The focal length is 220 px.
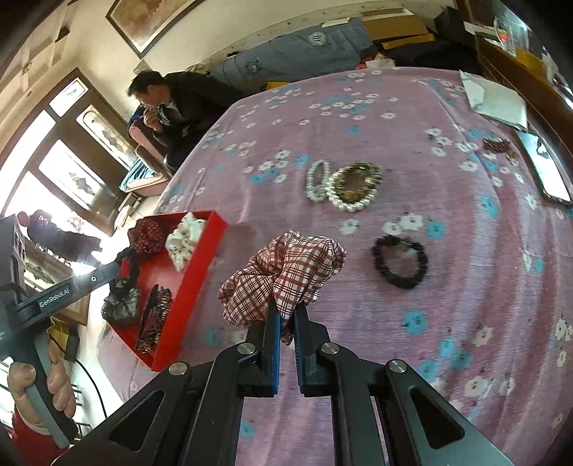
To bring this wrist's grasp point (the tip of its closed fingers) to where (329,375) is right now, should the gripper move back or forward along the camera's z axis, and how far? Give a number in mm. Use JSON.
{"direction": "back", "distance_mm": 64}

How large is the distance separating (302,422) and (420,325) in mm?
137

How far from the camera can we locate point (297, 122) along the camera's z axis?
1.309 ft

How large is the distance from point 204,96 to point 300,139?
1090 mm

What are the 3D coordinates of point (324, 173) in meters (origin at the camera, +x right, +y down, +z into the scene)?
(0.059, -0.103, 0.294)

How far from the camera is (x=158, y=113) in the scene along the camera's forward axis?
103.5 cm

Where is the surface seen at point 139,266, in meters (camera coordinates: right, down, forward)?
(-0.290, 0.038, 0.377)

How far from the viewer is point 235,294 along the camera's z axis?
0.134 metres

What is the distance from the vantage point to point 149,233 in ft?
1.189

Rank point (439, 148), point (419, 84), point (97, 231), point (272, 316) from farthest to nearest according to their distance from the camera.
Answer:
point (97, 231) > point (419, 84) > point (439, 148) > point (272, 316)

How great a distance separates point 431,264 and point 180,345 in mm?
310

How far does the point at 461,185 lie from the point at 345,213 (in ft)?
0.516

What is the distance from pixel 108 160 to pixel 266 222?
3761 millimetres

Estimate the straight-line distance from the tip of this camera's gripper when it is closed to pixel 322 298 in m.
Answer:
0.091

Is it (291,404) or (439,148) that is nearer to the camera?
(291,404)

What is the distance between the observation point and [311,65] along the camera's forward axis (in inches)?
44.42

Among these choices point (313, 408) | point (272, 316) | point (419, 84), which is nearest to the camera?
point (272, 316)

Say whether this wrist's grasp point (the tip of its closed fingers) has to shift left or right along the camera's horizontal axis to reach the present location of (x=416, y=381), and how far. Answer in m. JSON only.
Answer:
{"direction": "right", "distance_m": 0.041}

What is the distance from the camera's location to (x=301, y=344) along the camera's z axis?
0.263ft

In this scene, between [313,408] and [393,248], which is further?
[393,248]

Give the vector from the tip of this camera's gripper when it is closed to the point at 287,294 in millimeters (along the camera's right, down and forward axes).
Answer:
(1, -11, -13)

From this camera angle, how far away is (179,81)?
3.003 ft

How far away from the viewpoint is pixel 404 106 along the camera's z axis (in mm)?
301

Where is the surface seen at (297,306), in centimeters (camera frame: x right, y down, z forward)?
(0.8, 3.1, 11.3)

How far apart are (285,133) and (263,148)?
5.4 cm

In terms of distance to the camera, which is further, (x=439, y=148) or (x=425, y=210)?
(x=439, y=148)

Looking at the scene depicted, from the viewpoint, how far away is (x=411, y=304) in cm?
17.0
